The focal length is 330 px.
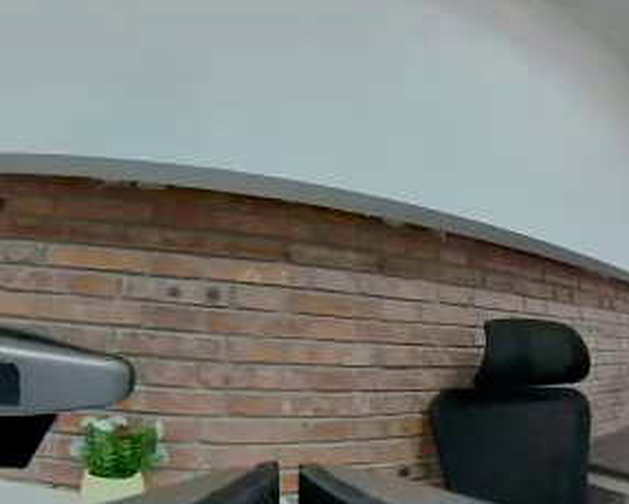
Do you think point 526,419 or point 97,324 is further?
point 526,419

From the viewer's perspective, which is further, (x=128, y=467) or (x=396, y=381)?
(x=396, y=381)

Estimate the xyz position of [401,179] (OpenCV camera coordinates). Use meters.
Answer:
(0.209, -0.176, 0.799)

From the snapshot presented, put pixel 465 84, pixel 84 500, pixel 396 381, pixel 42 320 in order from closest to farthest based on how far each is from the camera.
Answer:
pixel 84 500 → pixel 42 320 → pixel 396 381 → pixel 465 84

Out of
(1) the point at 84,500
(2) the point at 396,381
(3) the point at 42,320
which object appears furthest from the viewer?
(2) the point at 396,381

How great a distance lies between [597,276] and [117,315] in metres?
1.758

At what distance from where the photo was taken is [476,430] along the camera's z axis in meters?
0.744

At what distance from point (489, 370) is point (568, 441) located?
368 mm

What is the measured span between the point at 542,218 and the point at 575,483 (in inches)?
30.58

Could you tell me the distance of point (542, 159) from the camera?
3.412 feet

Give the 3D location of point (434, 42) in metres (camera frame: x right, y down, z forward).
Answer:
(0.404, -0.706, 1.030)

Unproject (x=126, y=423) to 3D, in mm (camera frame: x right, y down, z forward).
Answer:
(-396, 355, 577)

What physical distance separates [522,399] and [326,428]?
0.558 m

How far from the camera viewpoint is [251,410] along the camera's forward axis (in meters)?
0.675

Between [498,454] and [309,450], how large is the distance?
496 mm

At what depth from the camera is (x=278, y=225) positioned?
81.5 cm

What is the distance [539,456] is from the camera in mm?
705

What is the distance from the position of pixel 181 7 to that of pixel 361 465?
1.273 metres

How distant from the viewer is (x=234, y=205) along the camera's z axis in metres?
0.793

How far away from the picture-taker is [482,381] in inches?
29.56

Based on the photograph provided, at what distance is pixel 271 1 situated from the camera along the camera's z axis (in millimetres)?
864

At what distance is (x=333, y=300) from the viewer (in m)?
0.808

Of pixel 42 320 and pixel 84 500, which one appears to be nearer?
pixel 84 500
